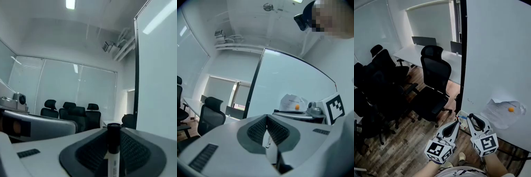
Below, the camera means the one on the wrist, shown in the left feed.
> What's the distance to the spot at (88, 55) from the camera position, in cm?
246.4 cm
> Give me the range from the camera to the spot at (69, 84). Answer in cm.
233.3 cm
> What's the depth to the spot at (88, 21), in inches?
79.4 in
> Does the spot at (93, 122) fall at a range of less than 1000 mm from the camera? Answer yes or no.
No
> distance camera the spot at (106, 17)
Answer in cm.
180.0 cm
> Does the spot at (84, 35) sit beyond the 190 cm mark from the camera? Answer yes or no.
Yes
